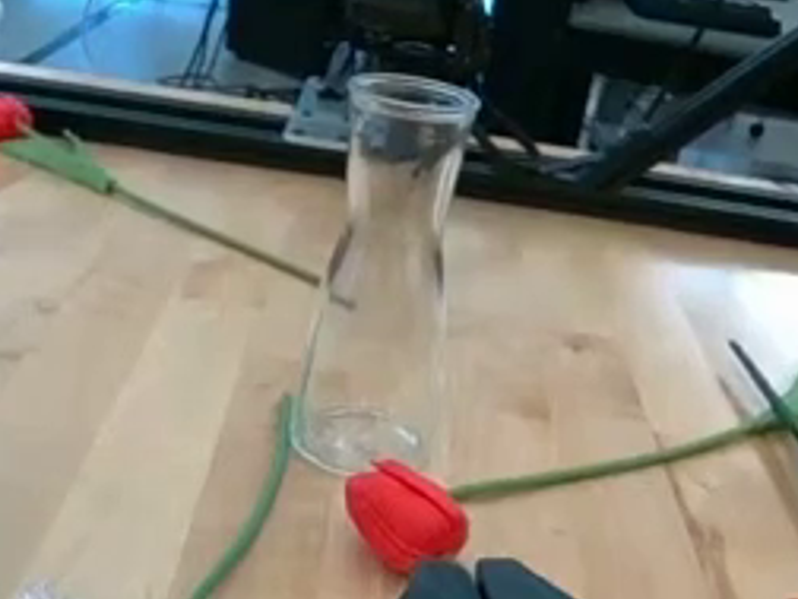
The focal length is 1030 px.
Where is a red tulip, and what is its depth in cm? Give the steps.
Location: (410, 518)
Endpoints: (370, 548), (435, 483)
Size in the image = √((435 − 370)² + (548 − 483)²) = 92 px
True size ≈ 3.1 cm
Distance from the camera = focal length × true size / size in the image = 1030 × 3.1 / 92 = 34.7 cm
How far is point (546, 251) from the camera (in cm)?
65.4
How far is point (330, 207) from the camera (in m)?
0.666
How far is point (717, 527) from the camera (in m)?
0.407
